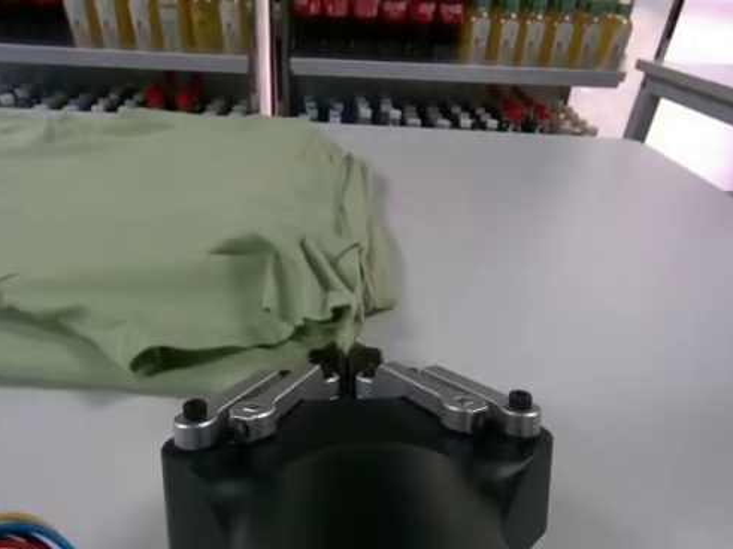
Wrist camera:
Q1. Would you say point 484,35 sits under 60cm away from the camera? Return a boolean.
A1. false

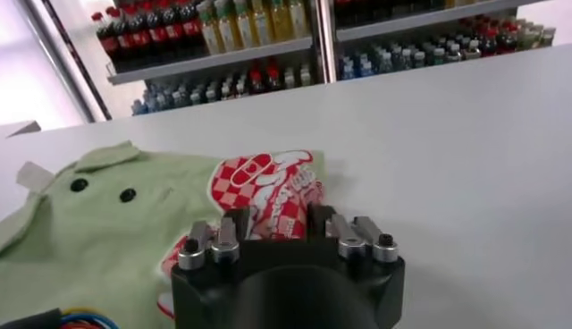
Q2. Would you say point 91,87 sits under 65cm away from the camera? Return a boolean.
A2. false

